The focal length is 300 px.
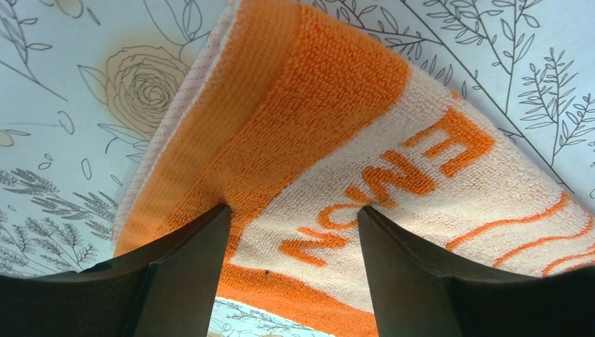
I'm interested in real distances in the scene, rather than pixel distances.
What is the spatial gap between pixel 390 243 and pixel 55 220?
0.176 metres

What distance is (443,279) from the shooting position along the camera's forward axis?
0.062m

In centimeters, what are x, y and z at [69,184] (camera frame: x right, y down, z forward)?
(-11.4, 0.7, 14.8)

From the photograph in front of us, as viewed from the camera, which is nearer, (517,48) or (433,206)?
(517,48)

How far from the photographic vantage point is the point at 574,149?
0.421ft

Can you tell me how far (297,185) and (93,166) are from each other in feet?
0.316

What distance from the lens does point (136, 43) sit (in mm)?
106

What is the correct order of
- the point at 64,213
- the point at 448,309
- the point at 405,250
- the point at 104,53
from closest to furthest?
the point at 448,309 < the point at 405,250 < the point at 104,53 < the point at 64,213

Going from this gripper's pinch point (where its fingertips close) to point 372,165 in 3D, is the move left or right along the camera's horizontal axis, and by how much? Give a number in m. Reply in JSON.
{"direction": "right", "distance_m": 0.033}

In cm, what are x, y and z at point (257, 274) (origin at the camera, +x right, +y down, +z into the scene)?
(-2.4, 6.0, 17.3)

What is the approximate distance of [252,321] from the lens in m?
0.229

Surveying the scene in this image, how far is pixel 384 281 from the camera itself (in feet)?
0.343

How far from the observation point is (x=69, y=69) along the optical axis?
0.112 metres

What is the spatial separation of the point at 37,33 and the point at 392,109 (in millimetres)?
128

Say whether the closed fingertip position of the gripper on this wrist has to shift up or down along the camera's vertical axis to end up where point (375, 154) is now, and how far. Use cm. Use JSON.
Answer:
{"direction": "up", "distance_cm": 2.7}

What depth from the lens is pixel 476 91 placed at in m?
0.114

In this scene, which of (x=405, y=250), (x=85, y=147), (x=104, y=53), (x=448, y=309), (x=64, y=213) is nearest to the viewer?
(x=448, y=309)

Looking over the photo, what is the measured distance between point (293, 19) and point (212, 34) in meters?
0.031

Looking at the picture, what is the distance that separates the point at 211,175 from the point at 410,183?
0.085 metres

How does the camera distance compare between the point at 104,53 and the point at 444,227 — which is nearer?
the point at 104,53

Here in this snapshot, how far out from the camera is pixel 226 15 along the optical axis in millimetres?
97

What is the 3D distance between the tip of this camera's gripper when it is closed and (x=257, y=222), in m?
0.019

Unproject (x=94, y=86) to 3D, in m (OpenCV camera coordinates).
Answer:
(-0.080, -0.033, 0.116)

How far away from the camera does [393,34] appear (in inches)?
4.04

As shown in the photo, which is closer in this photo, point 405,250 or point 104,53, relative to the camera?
point 405,250

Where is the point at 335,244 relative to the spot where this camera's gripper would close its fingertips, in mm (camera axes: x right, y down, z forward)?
(22, 19, 9)

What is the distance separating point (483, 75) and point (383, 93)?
0.041 metres
